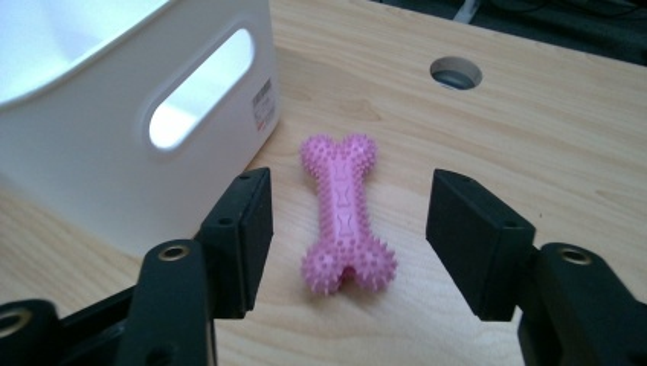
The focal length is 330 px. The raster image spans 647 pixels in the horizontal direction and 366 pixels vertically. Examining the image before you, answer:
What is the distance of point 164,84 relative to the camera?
5.67 inches

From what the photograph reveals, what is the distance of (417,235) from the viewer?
0.761 feet

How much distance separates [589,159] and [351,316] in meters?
0.230

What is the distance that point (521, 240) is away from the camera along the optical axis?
0.236ft

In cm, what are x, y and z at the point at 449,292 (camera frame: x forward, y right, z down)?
(21.1, 8.1, 7.0)

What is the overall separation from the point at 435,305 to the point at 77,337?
19.2 centimetres

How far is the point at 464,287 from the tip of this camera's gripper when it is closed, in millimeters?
44

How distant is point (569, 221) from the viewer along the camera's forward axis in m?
0.235

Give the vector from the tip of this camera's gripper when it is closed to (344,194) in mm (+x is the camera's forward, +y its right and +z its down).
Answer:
(105, 5, 1)

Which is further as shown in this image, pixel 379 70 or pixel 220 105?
pixel 379 70

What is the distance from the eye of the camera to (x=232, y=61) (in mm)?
201

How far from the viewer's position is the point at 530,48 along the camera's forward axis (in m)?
0.343

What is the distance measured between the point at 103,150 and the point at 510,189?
0.260 meters

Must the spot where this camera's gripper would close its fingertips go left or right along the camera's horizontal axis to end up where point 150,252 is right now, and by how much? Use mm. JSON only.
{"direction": "left", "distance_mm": 44}

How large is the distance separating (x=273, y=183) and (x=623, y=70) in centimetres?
35.4

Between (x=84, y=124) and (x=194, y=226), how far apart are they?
109mm

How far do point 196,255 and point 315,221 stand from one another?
0.569ft

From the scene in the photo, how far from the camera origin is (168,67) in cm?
14.2

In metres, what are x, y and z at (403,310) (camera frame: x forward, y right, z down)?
(0.205, 0.050, 0.079)

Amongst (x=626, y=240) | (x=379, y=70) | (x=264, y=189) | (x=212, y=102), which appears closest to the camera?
(x=264, y=189)

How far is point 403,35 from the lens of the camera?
14.10 inches

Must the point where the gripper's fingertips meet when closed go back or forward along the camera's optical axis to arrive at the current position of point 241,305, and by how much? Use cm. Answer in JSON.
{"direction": "back", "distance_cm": 3.5}

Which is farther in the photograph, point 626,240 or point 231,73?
point 626,240

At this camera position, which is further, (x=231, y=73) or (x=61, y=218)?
(x=61, y=218)

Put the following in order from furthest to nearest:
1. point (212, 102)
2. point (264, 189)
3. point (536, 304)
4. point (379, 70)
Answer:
point (379, 70)
point (212, 102)
point (264, 189)
point (536, 304)

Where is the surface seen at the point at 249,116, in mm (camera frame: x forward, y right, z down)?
(222, -49, -44)

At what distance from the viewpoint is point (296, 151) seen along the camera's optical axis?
27.4cm
